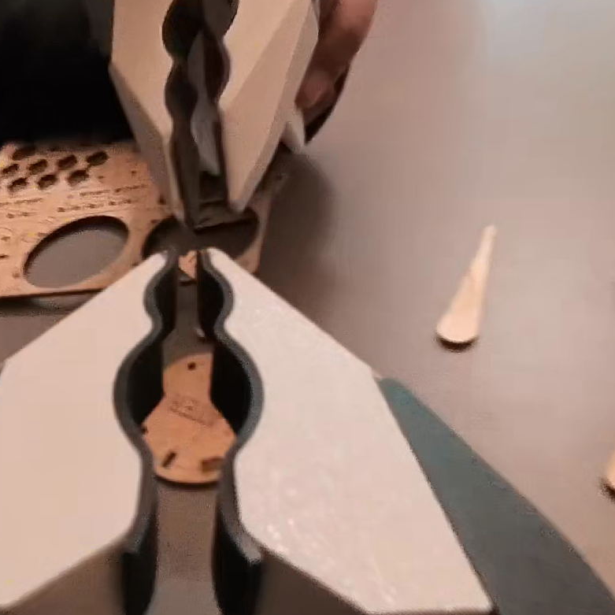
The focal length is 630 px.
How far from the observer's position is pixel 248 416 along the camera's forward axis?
0.314ft

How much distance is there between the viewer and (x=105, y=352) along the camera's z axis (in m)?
0.095

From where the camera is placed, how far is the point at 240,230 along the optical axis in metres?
0.281

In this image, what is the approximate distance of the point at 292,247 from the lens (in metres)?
0.270

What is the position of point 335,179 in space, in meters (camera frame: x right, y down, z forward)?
(0.009, -0.059, 0.298)

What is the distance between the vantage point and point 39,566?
6.3 cm

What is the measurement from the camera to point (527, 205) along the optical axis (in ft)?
0.880

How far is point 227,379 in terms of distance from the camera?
4.07 inches

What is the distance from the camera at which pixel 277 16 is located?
0.179 m

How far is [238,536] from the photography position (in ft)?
0.233
